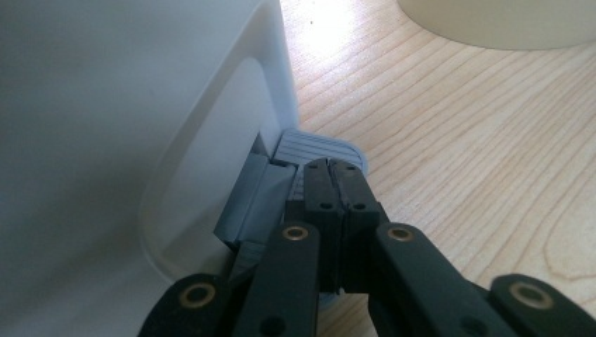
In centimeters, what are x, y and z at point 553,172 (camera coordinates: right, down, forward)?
(10.1, 0.1, 12.0)

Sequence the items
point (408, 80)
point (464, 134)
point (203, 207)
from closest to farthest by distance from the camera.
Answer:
point (203, 207), point (464, 134), point (408, 80)

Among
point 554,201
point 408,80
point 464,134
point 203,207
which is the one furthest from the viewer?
point 408,80

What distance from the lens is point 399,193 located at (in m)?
0.126

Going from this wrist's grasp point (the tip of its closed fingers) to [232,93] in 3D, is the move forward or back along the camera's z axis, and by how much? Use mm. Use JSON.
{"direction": "back", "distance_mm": 25}

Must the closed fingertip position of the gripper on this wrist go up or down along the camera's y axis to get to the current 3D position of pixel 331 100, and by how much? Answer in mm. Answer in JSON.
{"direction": "up", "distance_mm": 43}

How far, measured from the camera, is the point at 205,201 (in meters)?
0.094

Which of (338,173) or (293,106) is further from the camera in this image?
(293,106)

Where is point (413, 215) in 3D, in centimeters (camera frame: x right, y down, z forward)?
(4.6, 1.8, 12.0)

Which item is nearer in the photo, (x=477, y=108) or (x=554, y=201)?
(x=554, y=201)

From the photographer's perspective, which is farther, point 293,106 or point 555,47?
point 555,47

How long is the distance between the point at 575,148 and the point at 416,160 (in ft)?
0.207

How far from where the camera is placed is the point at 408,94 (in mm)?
154

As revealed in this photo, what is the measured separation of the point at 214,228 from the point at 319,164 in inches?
1.49

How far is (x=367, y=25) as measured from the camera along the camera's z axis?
189mm

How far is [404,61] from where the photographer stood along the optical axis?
16.7cm

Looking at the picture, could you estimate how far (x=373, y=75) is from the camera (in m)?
0.164

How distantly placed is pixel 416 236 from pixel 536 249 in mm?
69

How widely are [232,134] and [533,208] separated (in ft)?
0.374

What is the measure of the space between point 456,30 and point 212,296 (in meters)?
0.182

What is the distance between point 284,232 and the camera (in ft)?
0.233

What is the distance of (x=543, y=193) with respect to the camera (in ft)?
0.383

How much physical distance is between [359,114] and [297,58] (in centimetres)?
5.8

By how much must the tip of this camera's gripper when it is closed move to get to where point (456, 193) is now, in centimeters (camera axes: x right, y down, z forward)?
(5.4, 0.2, 0.9)

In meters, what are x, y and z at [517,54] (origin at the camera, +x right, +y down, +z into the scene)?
(0.115, -0.060, 0.158)

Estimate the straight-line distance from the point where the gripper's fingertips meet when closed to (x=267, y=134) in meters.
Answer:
0.030

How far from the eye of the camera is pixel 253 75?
98mm
